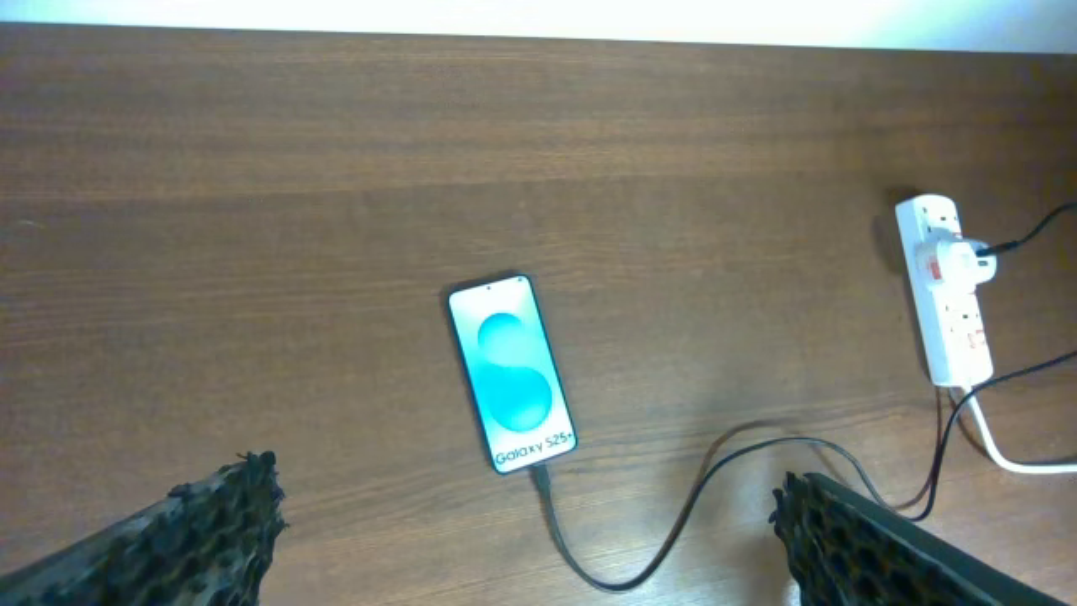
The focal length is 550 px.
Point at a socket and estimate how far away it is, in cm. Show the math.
Location: (948, 305)
Endpoints: (914, 297), (971, 284)
Size in pixels = √((971 − 914)² + (297 − 284)²) = 58 px
True size ≈ 6.1 cm
Distance from the camera = focal length × true size / size in pixels = 550 × 6.1 / 58 = 57.8 cm
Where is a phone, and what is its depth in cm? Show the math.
Location: (517, 394)
Endpoints: (484, 283), (538, 462)
Size in pixels = √((538 − 484)² + (462 − 283)²) = 187 px
True size ≈ 15.9 cm
Distance from the camera = focal length × true size / size in pixels = 550 × 15.9 / 187 = 46.8 cm
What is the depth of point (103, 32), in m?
0.441
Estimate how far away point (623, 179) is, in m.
0.538
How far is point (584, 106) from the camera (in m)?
0.541
